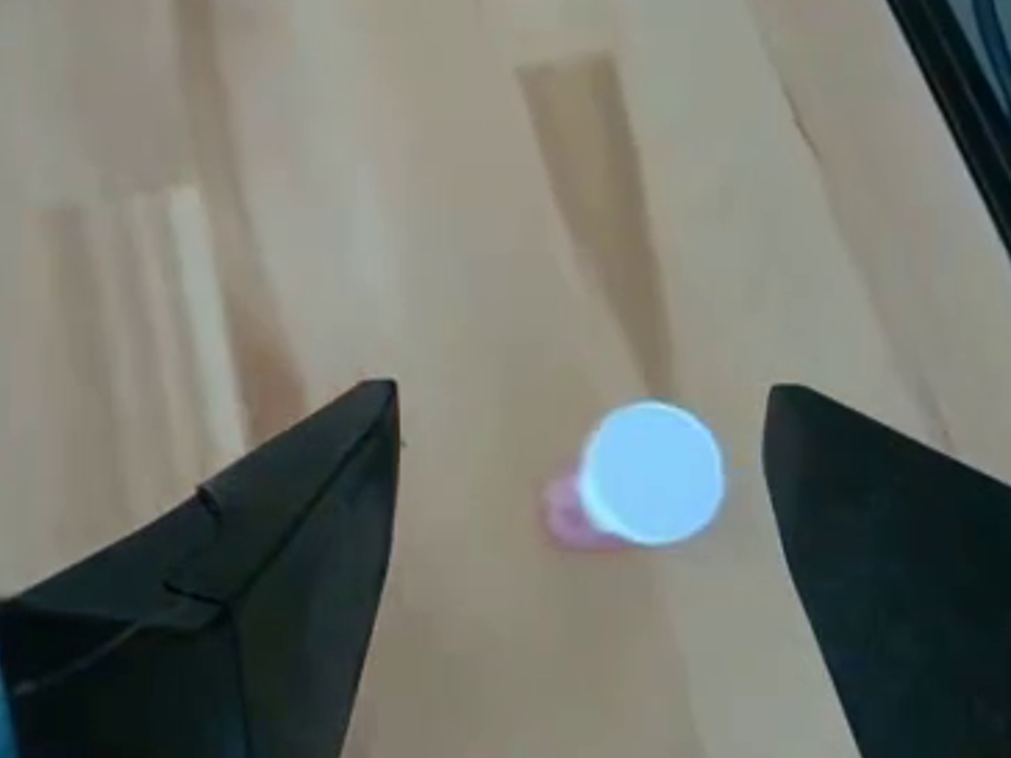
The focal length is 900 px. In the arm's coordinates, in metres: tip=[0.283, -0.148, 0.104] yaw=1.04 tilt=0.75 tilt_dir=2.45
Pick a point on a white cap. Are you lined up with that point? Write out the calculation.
White cap: at (651, 467)
Going straight down, the gripper lands at: (483, 539)
Error right in the picture ≈ 0.025 m
Error up in the picture ≈ 0.007 m
Picture right, in the arm's axes = (cos(yaw), sin(yaw)) = (cos(1.04), sin(1.04)) = (0.506, 0.862)
Picture up, in the arm's axes = (-sin(yaw), cos(yaw)) = (-0.862, 0.506)
Move = error right × picture right + error up × picture up = 0.025 × (0.506, 0.862) + 0.007 × (-0.862, 0.506) = (0.007, 0.025) m
New position = tip + move = (0.283, -0.148) + (0.007, 0.025) = (0.290, -0.123) m
Length of the move = √(0.007² + 0.025²) = 0.026 m
Lined up (within 0.02 m)? 0.026 ≥ 0.02, so no
